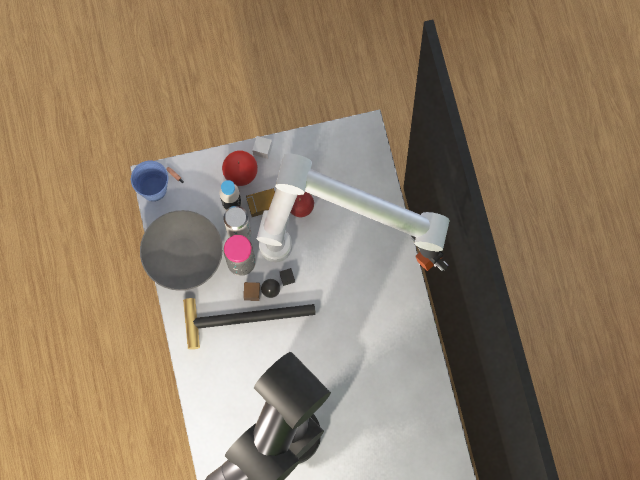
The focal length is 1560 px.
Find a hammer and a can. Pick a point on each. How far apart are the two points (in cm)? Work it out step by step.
Hammer: pixel (235, 318), depth ≈ 341.7 cm
Can: pixel (237, 222), depth ≈ 336.0 cm
Difference across the image ≈ 21.0 cm
Depth difference = 341.7 − 336.0 = 5.7 cm
Distance = √(difference across the image² + depth difference²) = √(21.0² + 5.7²) = 21.8 cm
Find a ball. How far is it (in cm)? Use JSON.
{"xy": [270, 288], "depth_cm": 341.6}
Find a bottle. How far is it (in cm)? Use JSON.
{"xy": [229, 195], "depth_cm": 340.0}
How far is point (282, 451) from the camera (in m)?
2.93
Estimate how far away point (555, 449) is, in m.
4.07
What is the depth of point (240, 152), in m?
3.48
